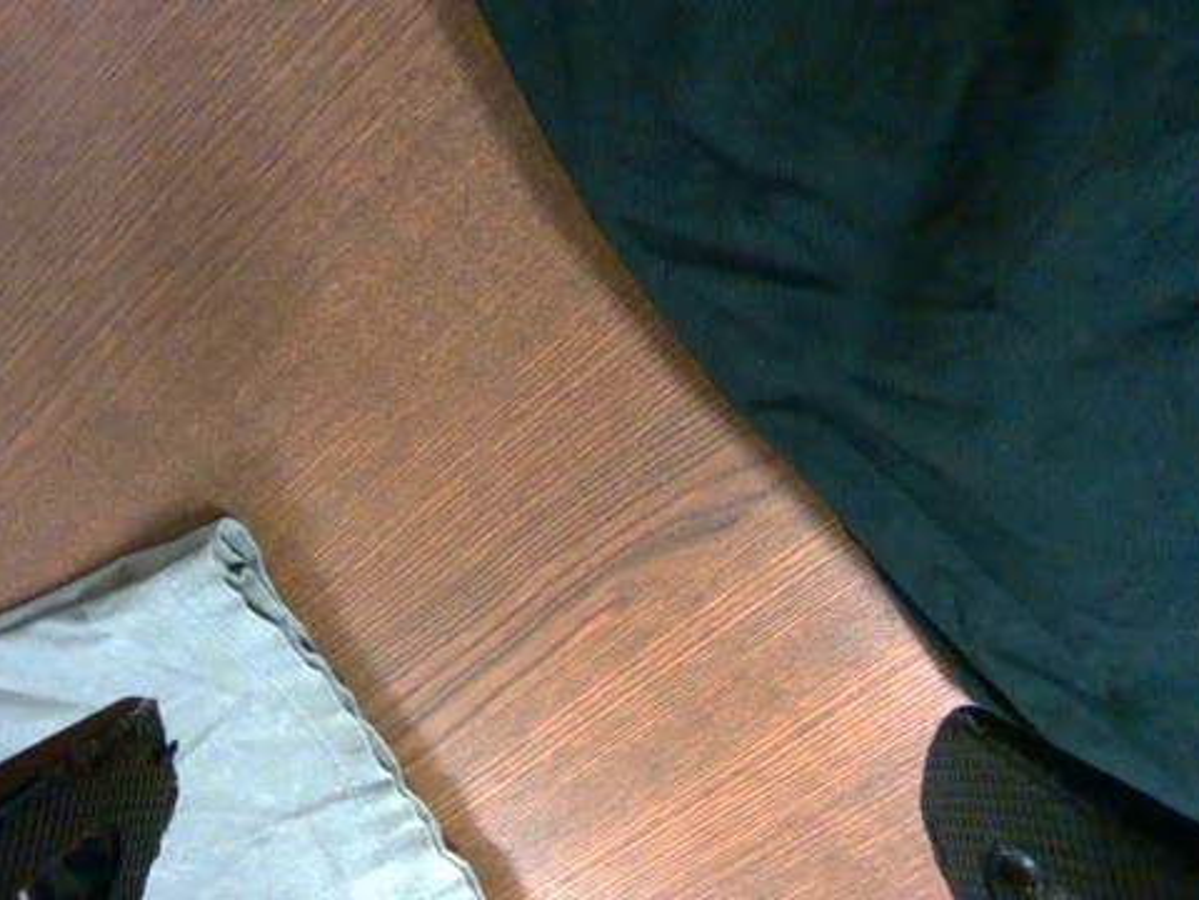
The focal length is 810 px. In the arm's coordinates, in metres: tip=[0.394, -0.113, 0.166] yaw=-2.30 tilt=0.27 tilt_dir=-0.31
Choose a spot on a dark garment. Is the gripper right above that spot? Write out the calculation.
Dark garment: pixel (972, 213)
Where the gripper would land: (610, 459)
Error right in the image ≈ 0.106 m
Error up in the image ≈ 0.078 m
Image right, in the arm's axes = (cos(yaw), sin(yaw)) = (cos(-2.30), sin(-2.30)) = (-0.666, -0.746)
Image up, in the arm's axes = (-sin(yaw), cos(yaw)) = (0.746, -0.666)
Move = error right × image right + error up × image up = 0.106 × (-0.666, -0.746) + 0.078 × (0.746, -0.666) = (-0.012, -0.131) m
New position = tip + move = (0.394, -0.113) + (-0.012, -0.131) = (0.382, -0.244) m
Distance to move = √((-0.012)² + (-0.131)²) = 0.132 m
Lined up (within 0.02 m)? 0.132 ≥ 0.02, so no
